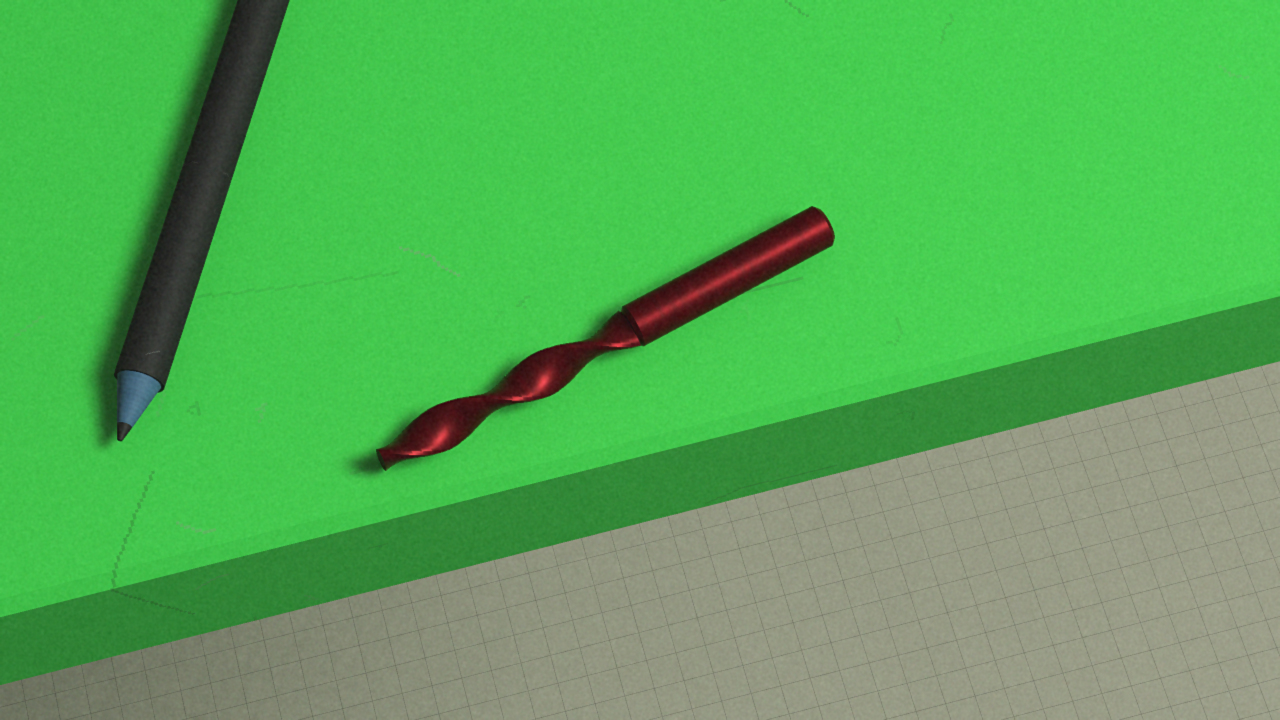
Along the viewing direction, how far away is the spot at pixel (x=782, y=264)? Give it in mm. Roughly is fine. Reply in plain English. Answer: That's 454 millimetres.
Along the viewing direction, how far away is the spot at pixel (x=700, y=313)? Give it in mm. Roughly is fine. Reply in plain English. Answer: That's 452 millimetres.
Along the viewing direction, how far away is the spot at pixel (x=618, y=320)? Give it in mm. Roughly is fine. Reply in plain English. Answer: That's 451 millimetres.
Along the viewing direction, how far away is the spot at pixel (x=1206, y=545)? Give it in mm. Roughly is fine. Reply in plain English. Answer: That's 1286 millimetres.
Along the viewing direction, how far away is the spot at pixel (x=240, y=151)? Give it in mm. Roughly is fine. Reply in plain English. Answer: That's 467 millimetres.
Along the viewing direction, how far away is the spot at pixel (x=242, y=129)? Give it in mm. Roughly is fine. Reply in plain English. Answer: That's 466 millimetres.
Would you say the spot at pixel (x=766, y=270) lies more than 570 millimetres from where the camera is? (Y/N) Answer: N
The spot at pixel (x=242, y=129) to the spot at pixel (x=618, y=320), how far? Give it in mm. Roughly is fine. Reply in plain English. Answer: Around 68 millimetres, point to point.
